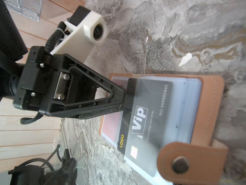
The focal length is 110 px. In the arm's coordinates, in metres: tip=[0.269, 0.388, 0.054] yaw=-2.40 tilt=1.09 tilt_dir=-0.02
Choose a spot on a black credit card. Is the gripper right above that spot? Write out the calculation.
Black credit card: at (145, 113)
Going straight down, the gripper lands at: (148, 158)
Gap right in the image ≈ 0.000 m
Gap up in the image ≈ 0.041 m
Image right, in the arm's axes = (cos(yaw), sin(yaw)) = (cos(-2.40), sin(-2.40)) = (-0.737, -0.675)
Image up, in the arm's axes = (-sin(yaw), cos(yaw)) = (0.675, -0.737)
Move = gap right × image right + gap up × image up = 0.000 × (-0.737, -0.675) + 0.041 × (0.675, -0.737) = (0.028, -0.030) m
New position = tip + move = (0.269, 0.388) + (0.028, -0.030) = (0.297, 0.358) m
Length of the move = √(0.028² + (-0.030)²) = 0.041 m
Lined up (within 0.02 m)? 0.041 ≥ 0.02, so no
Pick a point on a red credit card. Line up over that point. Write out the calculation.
Red credit card: at (114, 122)
Going straight down, the gripper lands at: (148, 158)
Gap right in the image ≈ -0.061 m
Gap up in the image ≈ 0.033 m
Image right, in the arm's axes = (cos(yaw), sin(yaw)) = (cos(-2.40), sin(-2.40)) = (-0.737, -0.675)
Image up, in the arm's axes = (-sin(yaw), cos(yaw)) = (0.675, -0.737)
Move = gap right × image right + gap up × image up = -0.061 × (-0.737, -0.675) + 0.033 × (0.675, -0.737) = (0.067, 0.017) m
New position = tip + move = (0.269, 0.388) + (0.067, 0.017) = (0.336, 0.405) m
Length of the move = √(0.067² + 0.017²) = 0.069 m
Already lined up (within 0.02 m)? 0.069 ≥ 0.02, so no
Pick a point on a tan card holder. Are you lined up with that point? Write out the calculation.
Tan card holder: at (212, 108)
Going straight down, the gripper lands at: (148, 158)
Gap right in the image ≈ 0.056 m
Gap up in the image ≈ 0.041 m
Image right, in the arm's axes = (cos(yaw), sin(yaw)) = (cos(-2.40), sin(-2.40)) = (-0.737, -0.675)
Image up, in the arm's axes = (-sin(yaw), cos(yaw)) = (0.675, -0.737)
Move = gap right × image right + gap up × image up = 0.056 × (-0.737, -0.675) + 0.041 × (0.675, -0.737) = (-0.014, -0.068) m
New position = tip + move = (0.269, 0.388) + (-0.014, -0.068) = (0.255, 0.320) m
Length of the move = √((-0.014)² + (-0.068)²) = 0.069 m
Lined up (within 0.02 m)? 0.069 ≥ 0.02, so no
